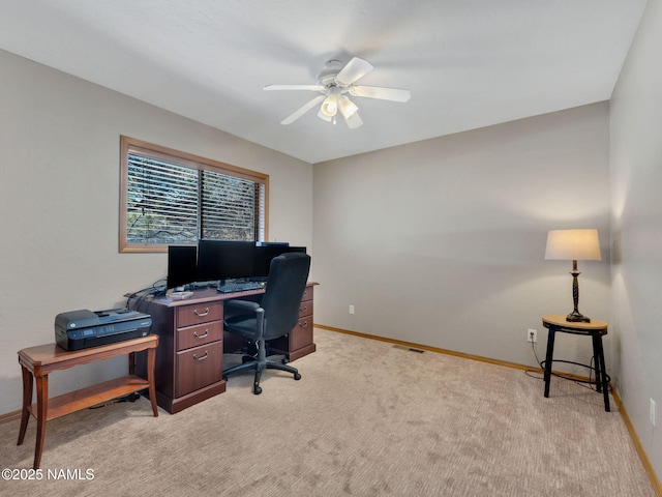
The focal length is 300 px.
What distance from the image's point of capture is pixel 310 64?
214 cm

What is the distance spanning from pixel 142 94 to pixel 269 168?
5.28ft

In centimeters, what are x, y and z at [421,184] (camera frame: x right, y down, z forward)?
(110, -77, 363)

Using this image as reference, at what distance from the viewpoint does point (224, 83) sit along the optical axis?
2408mm

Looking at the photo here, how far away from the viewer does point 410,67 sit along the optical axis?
2168 millimetres

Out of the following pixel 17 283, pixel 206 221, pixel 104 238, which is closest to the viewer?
pixel 17 283

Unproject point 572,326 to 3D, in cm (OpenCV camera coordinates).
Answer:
(183, 59, 227)

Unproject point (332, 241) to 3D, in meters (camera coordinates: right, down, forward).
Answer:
(0.02, -0.10, 4.42)

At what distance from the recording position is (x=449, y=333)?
3.40 m

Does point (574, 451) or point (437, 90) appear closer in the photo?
point (574, 451)

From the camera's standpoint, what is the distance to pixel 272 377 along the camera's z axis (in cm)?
274

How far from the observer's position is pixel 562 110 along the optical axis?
2795mm

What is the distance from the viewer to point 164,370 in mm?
2221

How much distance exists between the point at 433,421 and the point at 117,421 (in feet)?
7.01

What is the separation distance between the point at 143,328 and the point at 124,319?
0.43ft

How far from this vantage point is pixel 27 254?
210 cm

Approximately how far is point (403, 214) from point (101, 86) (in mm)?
3210

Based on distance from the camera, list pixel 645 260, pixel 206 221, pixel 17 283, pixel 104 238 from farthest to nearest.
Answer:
pixel 206 221 → pixel 104 238 → pixel 17 283 → pixel 645 260

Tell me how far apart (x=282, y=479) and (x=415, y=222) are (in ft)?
9.58

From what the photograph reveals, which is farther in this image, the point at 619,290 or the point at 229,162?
the point at 229,162

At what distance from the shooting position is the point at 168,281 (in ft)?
7.97

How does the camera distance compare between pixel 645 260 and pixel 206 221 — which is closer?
pixel 645 260

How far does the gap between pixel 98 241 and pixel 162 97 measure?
1.34m
